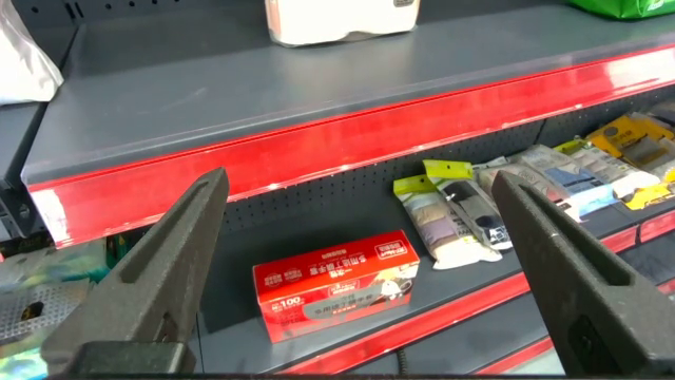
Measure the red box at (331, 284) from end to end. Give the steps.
True size ~ 24.2 cm
Edges: (259, 305), (418, 259)
Apparent size = sqrt((418 - 259)**2 + (305 - 259)**2) = 166 px
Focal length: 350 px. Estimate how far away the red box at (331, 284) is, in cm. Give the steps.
Distance from the camera = focal length * true size / apparent size = 350 * 24.2 / 166 = 51.0 cm
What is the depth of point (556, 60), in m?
0.297
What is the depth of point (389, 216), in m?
0.759
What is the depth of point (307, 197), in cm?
76.4
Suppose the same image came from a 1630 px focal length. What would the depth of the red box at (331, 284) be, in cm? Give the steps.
Distance from the camera = focal length * true size / apparent size = 1630 * 24.2 / 166 = 237.6 cm
